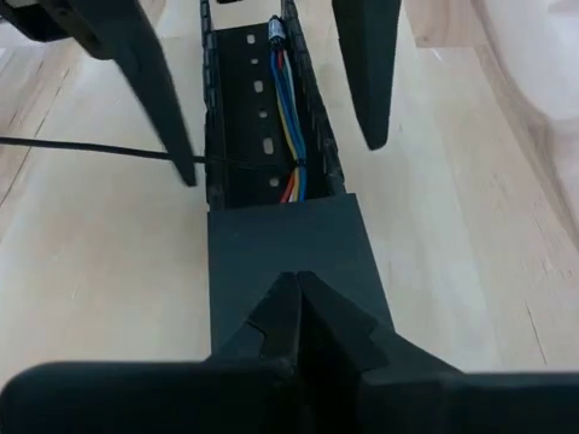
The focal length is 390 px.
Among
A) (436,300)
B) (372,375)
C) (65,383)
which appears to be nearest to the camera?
(65,383)

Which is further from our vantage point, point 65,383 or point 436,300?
point 436,300

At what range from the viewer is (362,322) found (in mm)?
75

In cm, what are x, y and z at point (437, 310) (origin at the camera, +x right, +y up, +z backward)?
(6.4, -4.1, -17.4)

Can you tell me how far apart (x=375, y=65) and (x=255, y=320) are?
0.338ft

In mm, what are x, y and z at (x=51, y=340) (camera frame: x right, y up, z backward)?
(-114, -59, -178)

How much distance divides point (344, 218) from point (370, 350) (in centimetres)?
8.4

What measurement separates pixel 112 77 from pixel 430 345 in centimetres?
26.3

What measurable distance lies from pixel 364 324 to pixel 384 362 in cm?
1.4

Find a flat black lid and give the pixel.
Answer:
(282, 241)

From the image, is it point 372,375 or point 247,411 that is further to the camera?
point 372,375

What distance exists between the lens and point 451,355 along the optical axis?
16.3 centimetres

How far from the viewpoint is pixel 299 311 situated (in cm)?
8.1

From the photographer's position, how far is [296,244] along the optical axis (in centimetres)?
13.9

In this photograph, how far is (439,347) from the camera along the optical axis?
16.5 centimetres

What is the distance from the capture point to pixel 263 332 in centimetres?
6.9

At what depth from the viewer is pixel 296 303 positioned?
8.4 cm

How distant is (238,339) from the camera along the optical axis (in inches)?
2.59
